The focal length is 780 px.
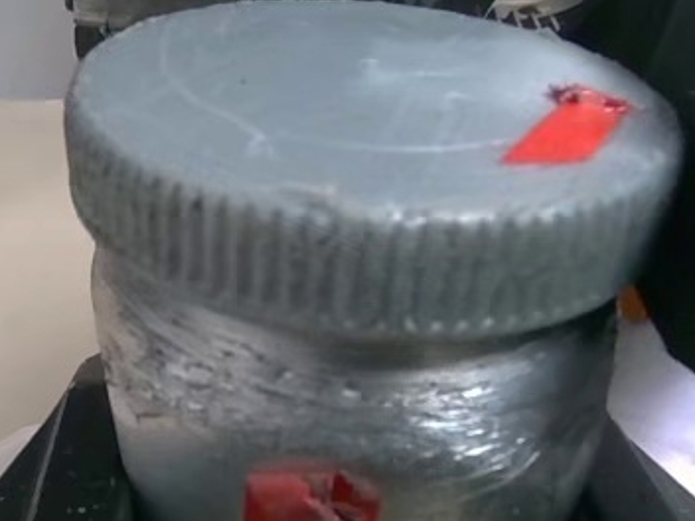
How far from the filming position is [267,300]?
0.050 m

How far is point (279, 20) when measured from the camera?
73 mm

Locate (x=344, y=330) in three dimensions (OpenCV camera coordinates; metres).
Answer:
(0.000, 0.005, 0.051)

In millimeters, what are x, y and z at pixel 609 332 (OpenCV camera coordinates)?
(20, 6, 64)

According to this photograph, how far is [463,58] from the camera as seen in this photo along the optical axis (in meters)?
0.069

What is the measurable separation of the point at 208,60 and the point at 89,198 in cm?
1.7

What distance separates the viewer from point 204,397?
5.5 centimetres

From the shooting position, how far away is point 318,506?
0.056 m

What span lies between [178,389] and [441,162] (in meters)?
0.024

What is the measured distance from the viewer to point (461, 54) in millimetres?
69

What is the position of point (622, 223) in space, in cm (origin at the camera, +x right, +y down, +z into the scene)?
(1.8, -0.2, 5.5)

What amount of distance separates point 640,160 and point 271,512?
0.119 feet

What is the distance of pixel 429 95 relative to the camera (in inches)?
2.45

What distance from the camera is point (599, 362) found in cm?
6.3

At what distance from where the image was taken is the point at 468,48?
0.071 meters

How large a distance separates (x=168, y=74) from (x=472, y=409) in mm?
34

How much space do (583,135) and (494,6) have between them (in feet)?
0.174
